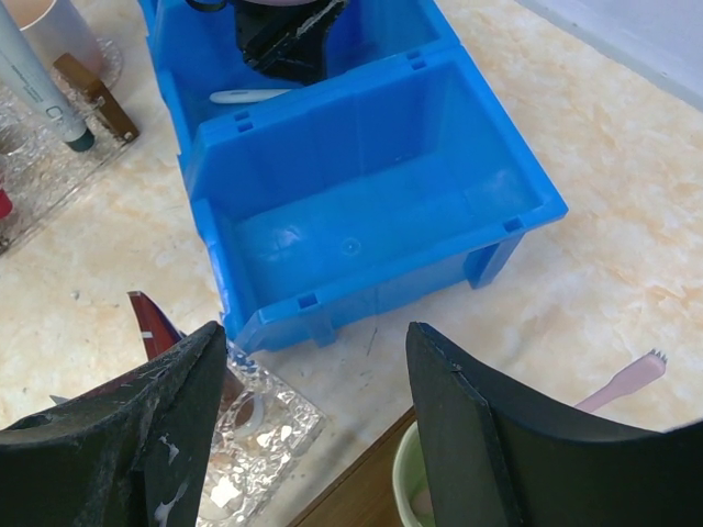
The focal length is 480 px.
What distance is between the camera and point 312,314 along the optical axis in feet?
1.042

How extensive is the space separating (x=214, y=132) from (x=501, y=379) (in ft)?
0.977

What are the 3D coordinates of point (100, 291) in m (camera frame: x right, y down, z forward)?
(-0.228, 0.026, 0.420)

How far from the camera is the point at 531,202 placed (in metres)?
0.316

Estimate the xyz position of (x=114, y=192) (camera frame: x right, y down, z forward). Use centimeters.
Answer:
(-23.5, -7.0, 45.9)

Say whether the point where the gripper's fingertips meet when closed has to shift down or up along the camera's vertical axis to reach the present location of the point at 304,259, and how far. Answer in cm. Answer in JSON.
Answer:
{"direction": "up", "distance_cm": 2.5}

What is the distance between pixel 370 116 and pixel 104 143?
279 millimetres

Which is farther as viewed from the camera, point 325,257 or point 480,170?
point 325,257

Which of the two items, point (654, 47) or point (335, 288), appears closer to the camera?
point (335, 288)

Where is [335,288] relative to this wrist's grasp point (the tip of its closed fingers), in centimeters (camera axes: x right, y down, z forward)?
(0.1, -0.6, 14.1)

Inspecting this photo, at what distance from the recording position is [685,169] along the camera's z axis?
0.431 meters

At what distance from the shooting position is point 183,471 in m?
0.102

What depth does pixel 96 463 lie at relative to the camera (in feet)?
0.205

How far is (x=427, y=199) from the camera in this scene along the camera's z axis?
16.99 inches

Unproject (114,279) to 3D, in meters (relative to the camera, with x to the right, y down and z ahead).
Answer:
(-0.217, 0.015, 0.423)

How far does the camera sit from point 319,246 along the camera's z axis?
42.0cm

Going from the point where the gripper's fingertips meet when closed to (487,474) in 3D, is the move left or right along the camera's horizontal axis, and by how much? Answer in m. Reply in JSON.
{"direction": "right", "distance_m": 0.033}

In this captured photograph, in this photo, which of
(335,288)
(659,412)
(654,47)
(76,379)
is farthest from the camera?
(654,47)

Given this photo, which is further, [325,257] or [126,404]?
[325,257]

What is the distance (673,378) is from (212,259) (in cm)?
36.2

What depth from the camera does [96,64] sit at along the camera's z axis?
1.640 feet

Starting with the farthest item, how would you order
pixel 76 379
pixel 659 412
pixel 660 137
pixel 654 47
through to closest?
pixel 654 47 > pixel 660 137 > pixel 76 379 > pixel 659 412

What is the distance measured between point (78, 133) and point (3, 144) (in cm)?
6.3

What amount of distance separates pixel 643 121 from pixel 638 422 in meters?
0.275

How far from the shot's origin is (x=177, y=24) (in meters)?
0.408

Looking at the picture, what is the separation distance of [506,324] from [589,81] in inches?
10.44

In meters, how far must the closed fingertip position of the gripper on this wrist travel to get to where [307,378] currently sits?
0.244
